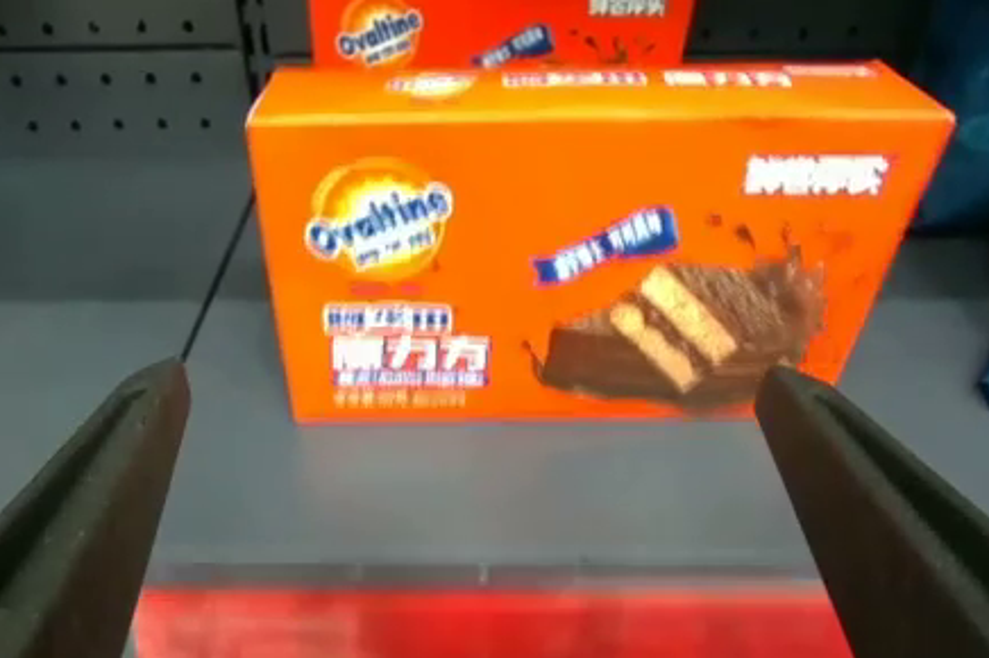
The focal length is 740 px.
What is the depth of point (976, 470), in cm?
24.0
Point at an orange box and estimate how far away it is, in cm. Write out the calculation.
Position in the image: (568, 241)
Endpoints: (265, 247), (898, 239)
Size in pixels = √((898 - 265)² + (247 - 239)²) = 633 px
Real size ≈ 18.4 cm
Distance from the camera = focal length × real size / size in pixels = 740 × 18.4 / 633 = 21.5 cm
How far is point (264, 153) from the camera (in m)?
0.201
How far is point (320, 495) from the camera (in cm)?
23.5
